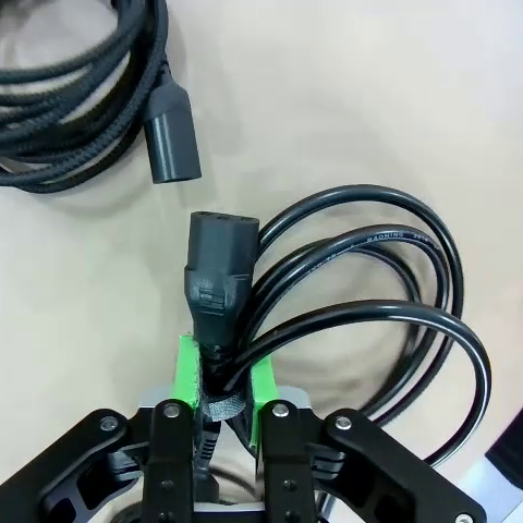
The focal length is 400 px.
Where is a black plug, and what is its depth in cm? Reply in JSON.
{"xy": [168, 120], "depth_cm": 12.3}
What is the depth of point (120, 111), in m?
0.13
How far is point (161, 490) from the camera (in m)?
0.08
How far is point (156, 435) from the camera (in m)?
0.09
